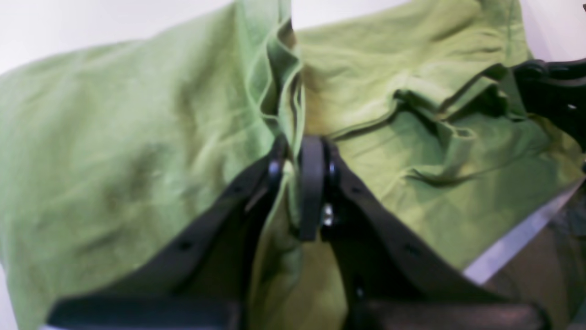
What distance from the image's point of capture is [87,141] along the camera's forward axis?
128 millimetres

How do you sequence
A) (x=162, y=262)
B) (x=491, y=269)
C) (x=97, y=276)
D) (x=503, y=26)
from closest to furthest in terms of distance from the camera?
(x=162, y=262)
(x=97, y=276)
(x=491, y=269)
(x=503, y=26)

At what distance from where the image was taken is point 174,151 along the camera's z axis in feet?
0.42

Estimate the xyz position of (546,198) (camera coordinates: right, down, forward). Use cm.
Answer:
(20.9, 2.6, 20.6)

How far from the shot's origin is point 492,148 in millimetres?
201

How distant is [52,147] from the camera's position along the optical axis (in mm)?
122

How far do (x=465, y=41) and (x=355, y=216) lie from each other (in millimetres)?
235

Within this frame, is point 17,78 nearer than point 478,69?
Yes

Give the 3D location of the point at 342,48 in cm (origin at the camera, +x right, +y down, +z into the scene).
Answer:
(3.4, -9.2, 19.2)

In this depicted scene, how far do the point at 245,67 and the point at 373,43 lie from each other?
0.368ft

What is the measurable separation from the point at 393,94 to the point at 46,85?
211mm

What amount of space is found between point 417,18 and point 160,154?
0.23 m

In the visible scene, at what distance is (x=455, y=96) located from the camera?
18.4cm

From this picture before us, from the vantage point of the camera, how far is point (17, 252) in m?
0.11

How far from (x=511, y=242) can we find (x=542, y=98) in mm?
120

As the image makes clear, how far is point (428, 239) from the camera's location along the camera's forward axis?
16.6 centimetres

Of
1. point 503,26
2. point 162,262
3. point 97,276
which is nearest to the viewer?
point 162,262

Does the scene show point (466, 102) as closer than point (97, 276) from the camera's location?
No

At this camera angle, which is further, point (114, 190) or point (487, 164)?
point (487, 164)

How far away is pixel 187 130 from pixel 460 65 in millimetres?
199

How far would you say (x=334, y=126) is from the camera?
17.4 cm

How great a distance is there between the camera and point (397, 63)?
0.666ft

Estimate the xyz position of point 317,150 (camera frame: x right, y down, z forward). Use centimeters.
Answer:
(0.8, -0.7, 10.4)
